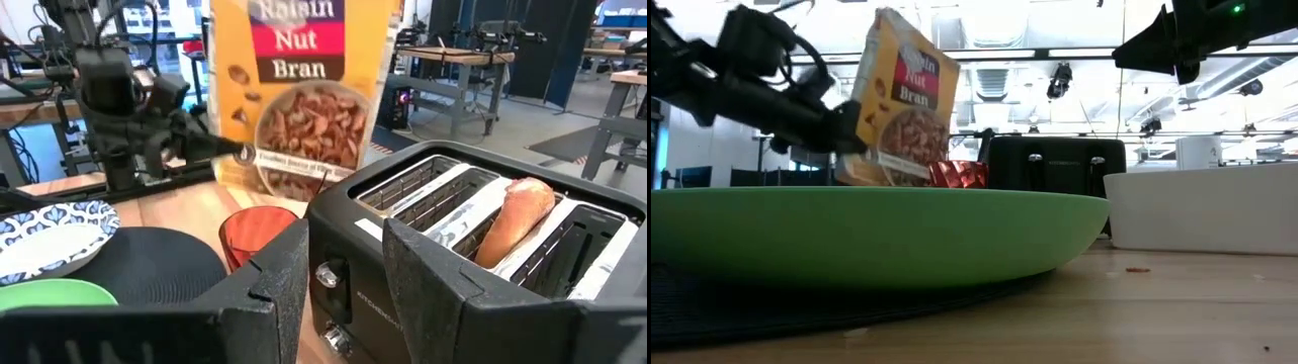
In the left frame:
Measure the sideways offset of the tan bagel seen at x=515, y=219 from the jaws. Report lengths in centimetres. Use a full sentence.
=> The lateral move that lines the hand up with the tan bagel seen at x=515, y=219 is 14.1 centimetres right.
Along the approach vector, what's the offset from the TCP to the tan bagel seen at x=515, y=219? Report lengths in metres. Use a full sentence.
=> The gripper's remaining advance to be level with the tan bagel seen at x=515, y=219 is 0.131 metres.
